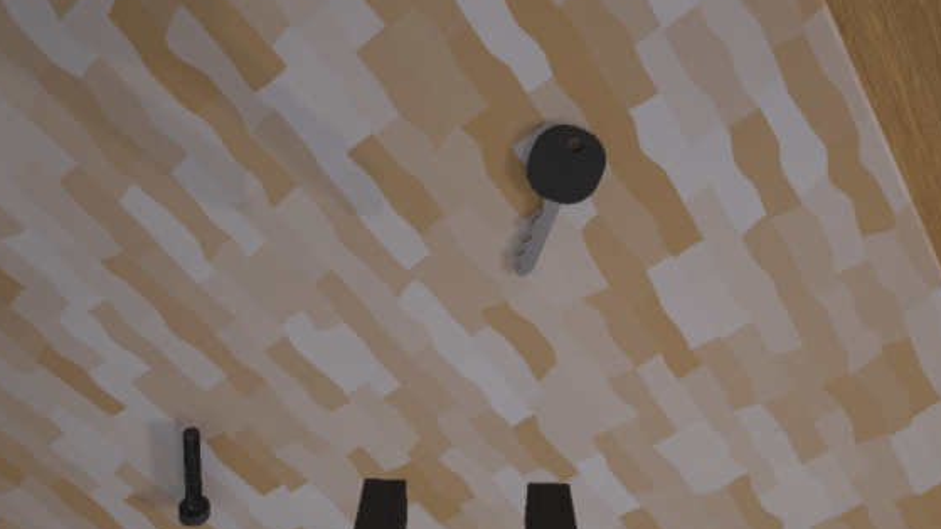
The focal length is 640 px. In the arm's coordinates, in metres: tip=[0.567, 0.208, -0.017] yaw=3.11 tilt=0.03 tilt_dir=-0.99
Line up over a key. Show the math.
Key: at (559, 181)
Going straight down, the gripper lands at: (474, 328)
Offset right in the picture ≈ 0.023 m
Offset up in the picture ≈ 0.051 m
Picture right, in the arm's axes = (cos(yaw), sin(yaw)) = (cos(3.11), sin(3.11)) = (-1.000, 0.032)
Picture up, in the arm's axes = (-sin(yaw), cos(yaw)) = (-0.032, -1.000)
Move = offset right × picture right + offset up × picture up = 0.023 × (-1.000, 0.032) + 0.051 × (-0.032, -1.000) = (-0.025, -0.050) m
New position = tip + move = (0.567, 0.208) + (-0.025, -0.050) = (0.542, 0.158) m
Length of the move = √((-0.025)² + (-0.050)²) = 0.056 m
Lined up before the move (within 0.02 m)? 0.056 ≥ 0.02, so no
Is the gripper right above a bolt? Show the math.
Bolt: at (194, 497)
Going straight down, the gripper lands at: (474, 328)
Offset right in the picture ≈ -0.104 m
Offset up in the picture ≈ -0.073 m
Picture right, in the arm's axes = (cos(yaw), sin(yaw)) = (cos(3.11), sin(3.11)) = (-1.000, 0.032)
Picture up, in the arm's axes = (-sin(yaw), cos(yaw)) = (-0.032, -1.000)
Move = offset right × picture right + offset up × picture up = -0.104 × (-1.000, 0.032) + (-0.073) × (-0.032, -1.000) = (0.106, 0.070) m
New position = tip + move = (0.567, 0.208) + (0.106, 0.070) = (0.673, 0.278) m
Length of the move = √(0.106² + 0.070²) = 0.127 m
Lined up (within 0.02 m)? 0.127 ≥ 0.02, so no
